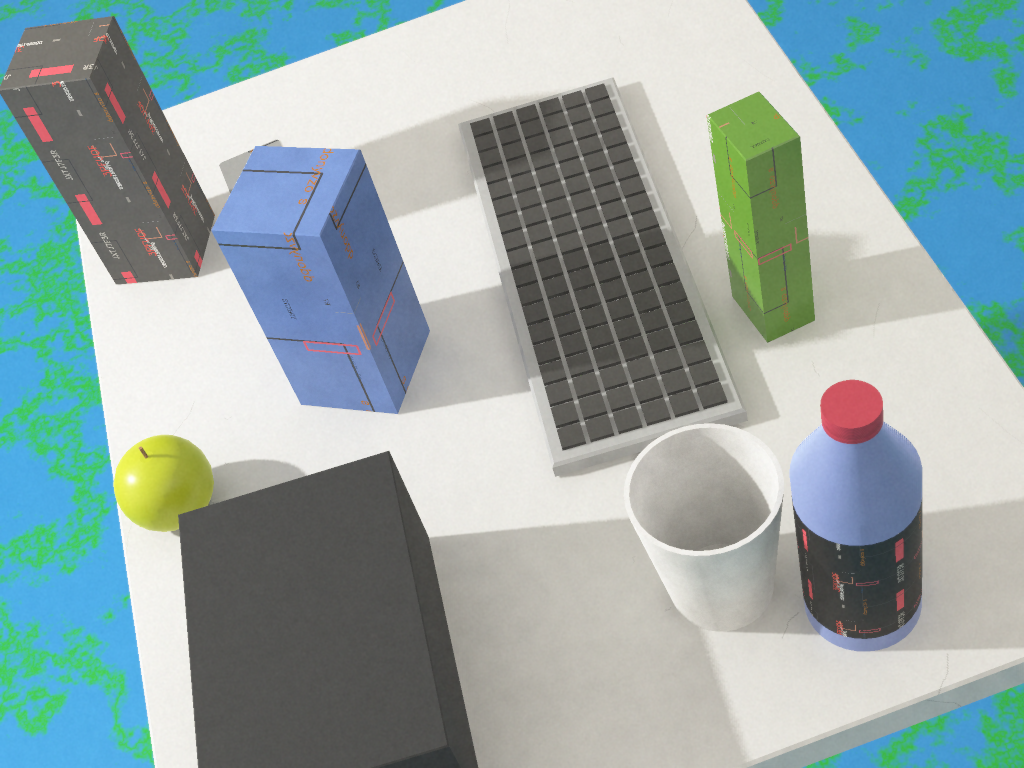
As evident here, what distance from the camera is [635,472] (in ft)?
2.747

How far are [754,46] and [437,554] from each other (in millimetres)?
513

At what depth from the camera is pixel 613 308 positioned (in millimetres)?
1033

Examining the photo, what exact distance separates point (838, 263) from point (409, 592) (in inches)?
16.00

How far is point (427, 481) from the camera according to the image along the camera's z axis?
39.15 inches

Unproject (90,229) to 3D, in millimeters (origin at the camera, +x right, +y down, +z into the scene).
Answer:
(-319, -117, 1132)

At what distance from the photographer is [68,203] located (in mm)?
1112

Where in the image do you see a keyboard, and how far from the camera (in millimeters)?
[595, 279], 1058 millimeters

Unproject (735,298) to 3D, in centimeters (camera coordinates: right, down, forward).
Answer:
(15.4, -5.9, 103.3)

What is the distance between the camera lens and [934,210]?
219.4cm

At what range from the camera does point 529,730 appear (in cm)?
86.5

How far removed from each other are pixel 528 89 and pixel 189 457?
440 mm

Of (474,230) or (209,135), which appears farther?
(209,135)

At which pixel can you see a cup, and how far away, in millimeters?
[706, 512], 893 millimeters

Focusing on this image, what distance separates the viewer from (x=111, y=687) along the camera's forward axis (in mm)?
1971

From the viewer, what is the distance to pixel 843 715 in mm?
831

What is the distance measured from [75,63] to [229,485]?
309 mm

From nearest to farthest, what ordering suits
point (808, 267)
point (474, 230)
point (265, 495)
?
1. point (265, 495)
2. point (808, 267)
3. point (474, 230)

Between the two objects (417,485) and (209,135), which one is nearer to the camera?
(417,485)
